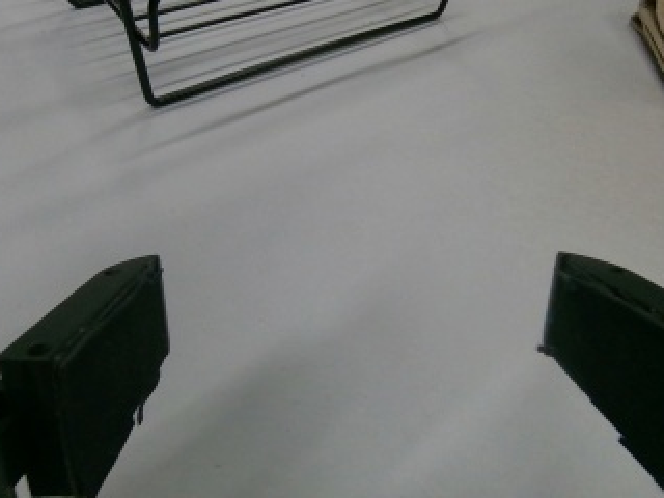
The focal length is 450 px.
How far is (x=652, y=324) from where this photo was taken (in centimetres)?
6.9

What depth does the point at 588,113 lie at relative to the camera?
0.812ft

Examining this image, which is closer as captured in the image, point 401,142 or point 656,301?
point 656,301

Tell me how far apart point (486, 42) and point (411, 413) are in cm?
23.9

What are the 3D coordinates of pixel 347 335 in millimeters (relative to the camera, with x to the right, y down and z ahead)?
(5, 29, 151)

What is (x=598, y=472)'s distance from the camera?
134 mm

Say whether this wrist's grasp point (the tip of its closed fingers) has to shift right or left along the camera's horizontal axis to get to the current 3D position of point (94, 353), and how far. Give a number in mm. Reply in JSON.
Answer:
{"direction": "left", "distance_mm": 41}

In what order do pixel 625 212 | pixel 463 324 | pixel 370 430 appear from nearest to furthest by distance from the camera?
pixel 370 430 → pixel 463 324 → pixel 625 212

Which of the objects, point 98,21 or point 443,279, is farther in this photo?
point 98,21

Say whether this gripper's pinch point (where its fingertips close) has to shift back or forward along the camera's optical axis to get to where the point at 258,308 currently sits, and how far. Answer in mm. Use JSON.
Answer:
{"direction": "forward", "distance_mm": 39}

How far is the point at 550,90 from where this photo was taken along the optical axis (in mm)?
257

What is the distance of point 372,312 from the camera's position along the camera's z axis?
15.7cm

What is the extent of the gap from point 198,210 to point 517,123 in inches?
6.55

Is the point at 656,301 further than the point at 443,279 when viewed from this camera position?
No

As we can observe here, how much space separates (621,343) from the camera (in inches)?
2.96

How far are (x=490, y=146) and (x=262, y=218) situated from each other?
0.118 metres

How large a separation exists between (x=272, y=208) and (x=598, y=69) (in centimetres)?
22.7

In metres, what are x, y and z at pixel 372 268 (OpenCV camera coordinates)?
(0.015, 0.007, 0.168)

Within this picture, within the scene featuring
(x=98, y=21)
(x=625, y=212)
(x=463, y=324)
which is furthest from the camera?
(x=98, y=21)

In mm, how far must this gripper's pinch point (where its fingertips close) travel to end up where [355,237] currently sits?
64

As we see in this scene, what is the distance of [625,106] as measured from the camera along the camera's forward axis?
255 millimetres

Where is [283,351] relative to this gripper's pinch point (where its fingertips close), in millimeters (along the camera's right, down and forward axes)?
(-20, 26, 31)

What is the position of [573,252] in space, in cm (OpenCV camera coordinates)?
(9.7, 0.1, 18.6)

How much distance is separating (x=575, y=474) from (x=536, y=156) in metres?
0.142

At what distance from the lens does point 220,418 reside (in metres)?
0.129

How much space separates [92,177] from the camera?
178 millimetres

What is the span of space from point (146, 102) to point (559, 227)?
0.637 ft
